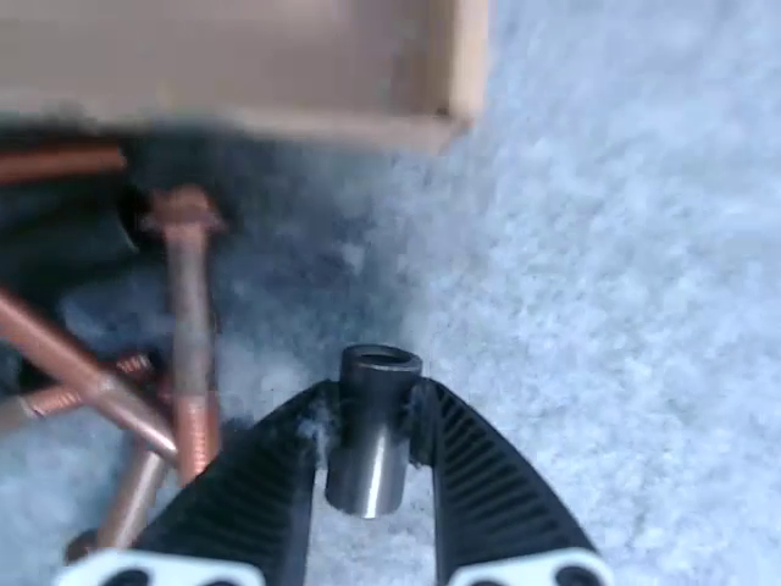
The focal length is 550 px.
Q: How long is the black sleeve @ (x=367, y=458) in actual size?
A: About 36 mm
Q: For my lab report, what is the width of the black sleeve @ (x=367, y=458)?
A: About 15 mm
